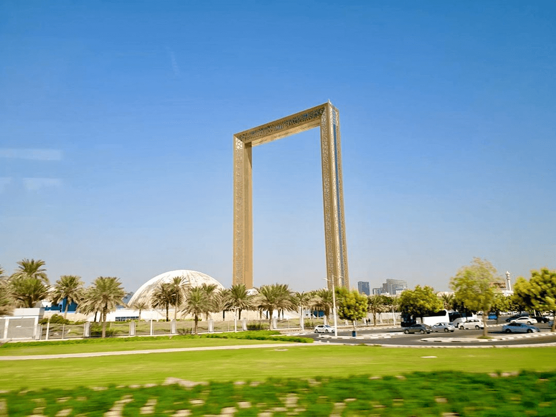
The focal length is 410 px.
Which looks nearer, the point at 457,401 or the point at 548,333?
the point at 457,401

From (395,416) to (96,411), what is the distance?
699cm

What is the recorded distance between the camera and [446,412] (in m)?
9.52

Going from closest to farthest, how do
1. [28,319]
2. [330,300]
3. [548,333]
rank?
[548,333], [28,319], [330,300]

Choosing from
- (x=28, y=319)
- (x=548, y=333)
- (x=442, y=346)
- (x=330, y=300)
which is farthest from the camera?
(x=330, y=300)

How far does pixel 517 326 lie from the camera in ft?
155

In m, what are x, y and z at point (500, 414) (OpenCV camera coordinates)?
(4.86, 4.51, 9.01)

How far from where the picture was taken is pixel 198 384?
12781 millimetres

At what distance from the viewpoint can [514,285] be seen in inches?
2002

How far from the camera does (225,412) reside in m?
9.76

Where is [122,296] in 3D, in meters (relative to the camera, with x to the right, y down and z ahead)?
(-22.85, 12.88, 60.41)

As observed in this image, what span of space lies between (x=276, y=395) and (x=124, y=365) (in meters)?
12.7

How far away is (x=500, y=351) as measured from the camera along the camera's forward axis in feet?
77.2

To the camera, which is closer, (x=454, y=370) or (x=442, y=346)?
(x=454, y=370)

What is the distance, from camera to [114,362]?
23.2 m

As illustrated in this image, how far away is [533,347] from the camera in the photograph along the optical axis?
1056 inches

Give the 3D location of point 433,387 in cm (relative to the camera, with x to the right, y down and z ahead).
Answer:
(427, 493, 1132)

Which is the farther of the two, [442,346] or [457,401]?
[442,346]

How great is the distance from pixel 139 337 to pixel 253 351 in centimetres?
2682

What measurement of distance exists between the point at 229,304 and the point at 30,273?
109 feet

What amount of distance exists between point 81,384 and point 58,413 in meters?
4.27

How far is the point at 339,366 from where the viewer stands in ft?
57.3

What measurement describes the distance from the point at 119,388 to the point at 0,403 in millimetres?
2955
